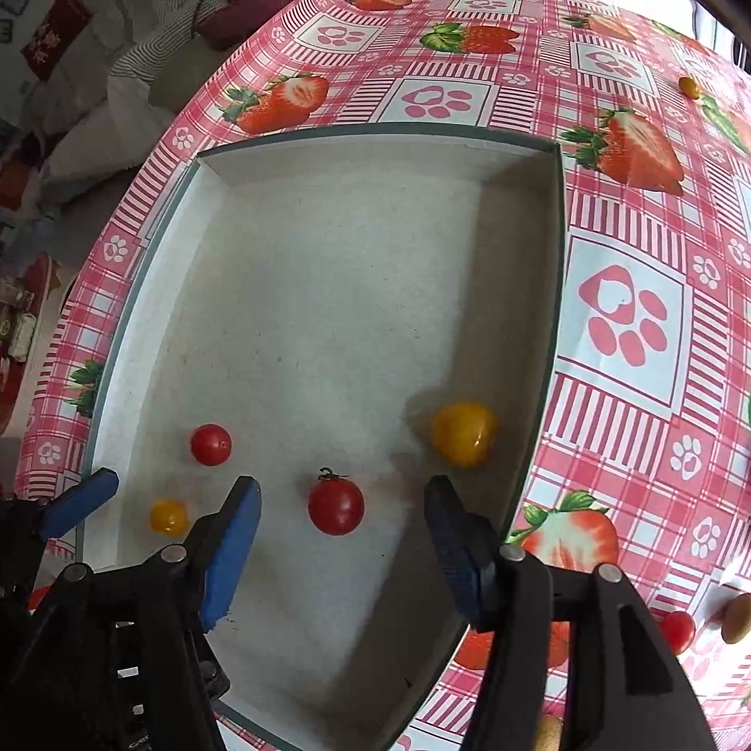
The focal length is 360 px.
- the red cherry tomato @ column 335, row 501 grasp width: 0.8 inches
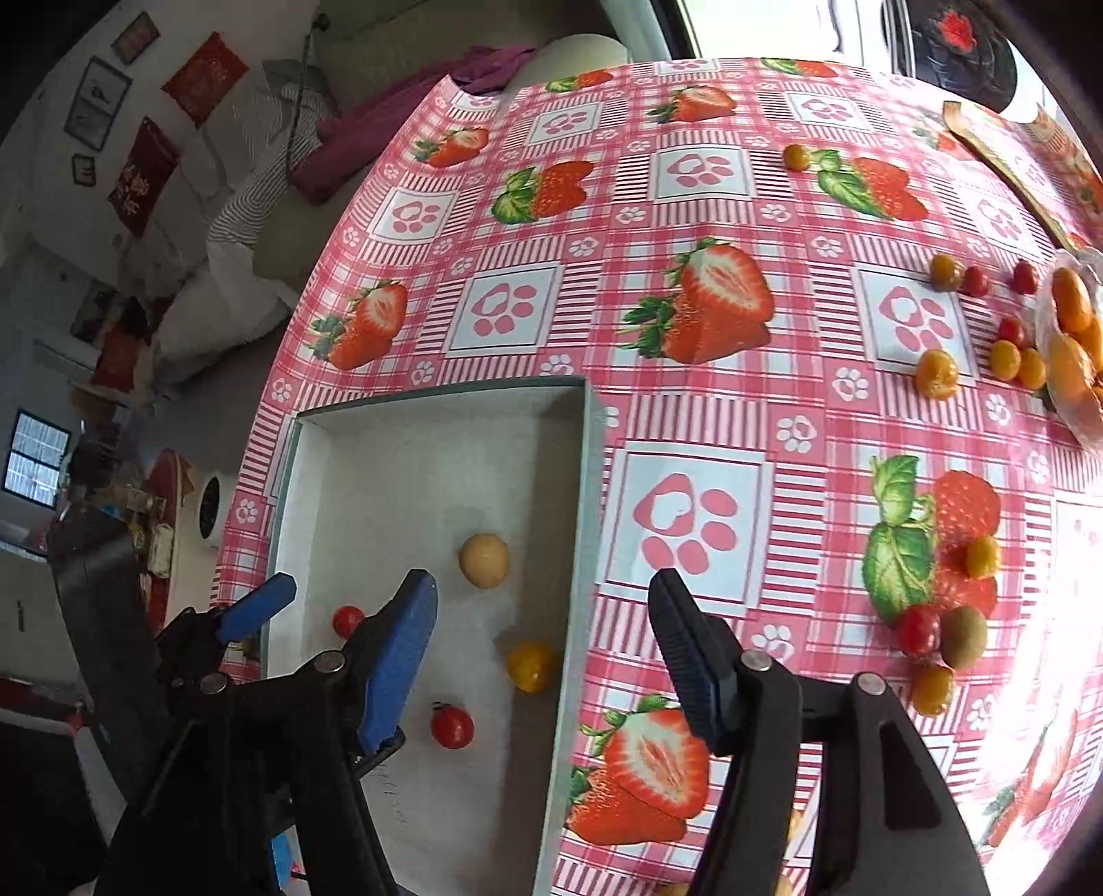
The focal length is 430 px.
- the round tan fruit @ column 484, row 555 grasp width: 0.9 inches
